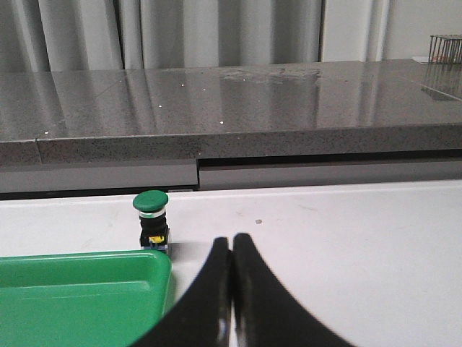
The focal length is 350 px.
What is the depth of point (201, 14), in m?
1.064
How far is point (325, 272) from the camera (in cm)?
38.7
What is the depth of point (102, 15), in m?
1.025
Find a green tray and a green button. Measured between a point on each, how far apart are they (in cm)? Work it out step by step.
Green tray: at (90, 299), depth ≈ 36.1 cm
Green button: at (149, 200), depth ≈ 38.4 cm
Offset across the image ≈ 11.1 cm
Depth offset = 38.4 − 36.1 = 2.3 cm
Distance = √(offset across the image² + depth offset²) = √(11.1² + 2.3²) = 11.3 cm
